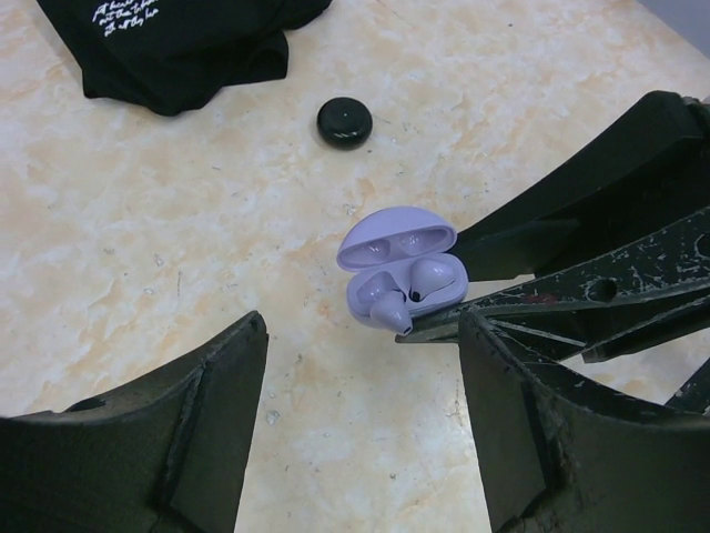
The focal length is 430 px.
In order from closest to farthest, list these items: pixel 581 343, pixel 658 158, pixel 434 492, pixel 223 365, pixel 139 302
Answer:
pixel 223 365, pixel 658 158, pixel 581 343, pixel 434 492, pixel 139 302

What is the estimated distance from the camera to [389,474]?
0.29 meters

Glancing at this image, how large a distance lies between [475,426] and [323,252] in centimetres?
23.2

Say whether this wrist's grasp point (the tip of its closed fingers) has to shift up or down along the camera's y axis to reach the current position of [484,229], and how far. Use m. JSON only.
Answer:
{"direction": "up", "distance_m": 0.034}

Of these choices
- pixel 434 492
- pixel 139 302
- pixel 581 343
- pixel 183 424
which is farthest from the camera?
pixel 139 302

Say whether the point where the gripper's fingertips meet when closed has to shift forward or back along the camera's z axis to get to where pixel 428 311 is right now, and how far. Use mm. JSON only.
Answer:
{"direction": "forward", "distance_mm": 20}

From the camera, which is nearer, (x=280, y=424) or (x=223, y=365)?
(x=223, y=365)

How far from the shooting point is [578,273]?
148 millimetres

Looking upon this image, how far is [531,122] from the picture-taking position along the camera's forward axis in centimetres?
41.5

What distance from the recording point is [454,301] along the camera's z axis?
0.545 ft

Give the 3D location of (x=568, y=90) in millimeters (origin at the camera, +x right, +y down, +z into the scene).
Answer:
(211, -179, 436)

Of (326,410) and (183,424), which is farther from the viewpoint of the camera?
(326,410)

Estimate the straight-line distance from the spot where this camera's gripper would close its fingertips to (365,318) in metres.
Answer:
0.02

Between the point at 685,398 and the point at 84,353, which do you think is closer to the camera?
the point at 84,353

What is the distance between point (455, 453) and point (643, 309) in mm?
187

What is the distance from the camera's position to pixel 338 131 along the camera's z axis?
36.5 cm

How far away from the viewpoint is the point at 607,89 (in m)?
0.44

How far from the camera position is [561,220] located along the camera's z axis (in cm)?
16.6

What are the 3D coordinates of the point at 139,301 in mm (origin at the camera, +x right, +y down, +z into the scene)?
(-161, 25, 313)

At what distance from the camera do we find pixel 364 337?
320 mm

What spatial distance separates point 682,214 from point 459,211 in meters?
0.23

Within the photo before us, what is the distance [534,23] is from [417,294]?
445 mm

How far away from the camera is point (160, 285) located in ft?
1.05

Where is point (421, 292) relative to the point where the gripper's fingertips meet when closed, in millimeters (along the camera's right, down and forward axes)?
(22, -10, 15)

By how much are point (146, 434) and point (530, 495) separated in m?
0.07

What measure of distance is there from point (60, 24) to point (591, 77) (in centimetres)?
50.1

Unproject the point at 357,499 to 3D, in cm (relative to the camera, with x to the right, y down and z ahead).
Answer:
(-0.2, 15.0, 27.9)
